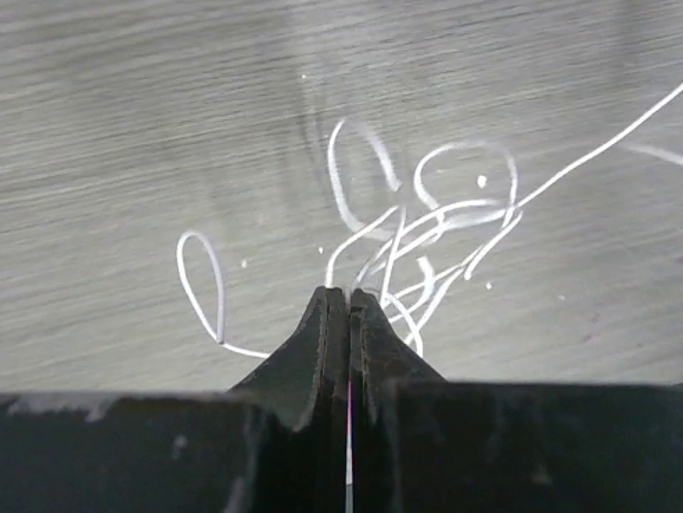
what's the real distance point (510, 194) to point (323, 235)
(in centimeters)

approximately 9.1 centimeters

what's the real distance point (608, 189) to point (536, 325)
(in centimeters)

approximately 8.6 centimeters

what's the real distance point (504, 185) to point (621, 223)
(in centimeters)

approximately 7.9 centimeters

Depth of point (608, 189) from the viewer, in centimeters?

approximately 26.8 centimeters

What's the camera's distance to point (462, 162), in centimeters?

approximately 24.1 centimeters

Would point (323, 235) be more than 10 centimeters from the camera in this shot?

yes

